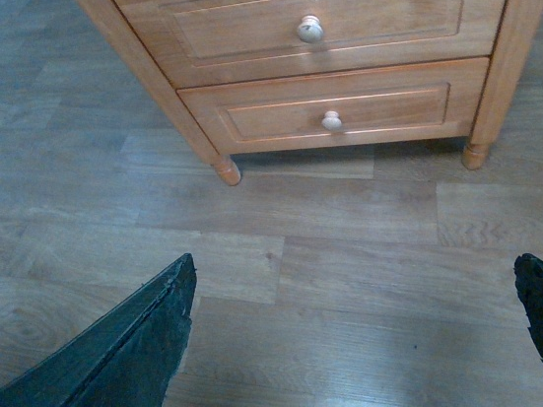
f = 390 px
depth at the drawer at pixel column 424, row 101 (mm): 481
hand lateral shift for the drawer at pixel column 424, row 101 (mm; use signs: + is right): 123
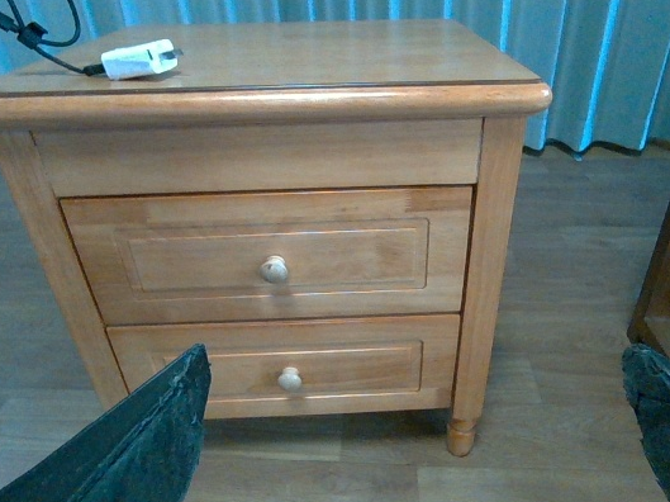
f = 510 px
depth at the honey-brown wooden drawer at pixel column 379, row 154 (mm): 428
